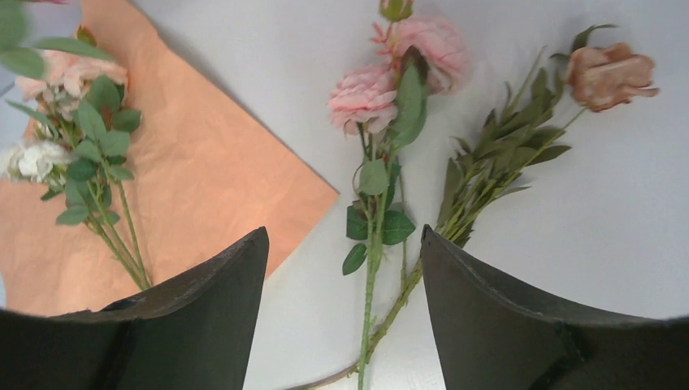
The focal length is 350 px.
For the next grasp on the browned bloom, shift left or shift right? Answer: right
So how far away from us is the browned bloom in this picture? I need it in m. No need to be exact. Answer: 0.24 metres
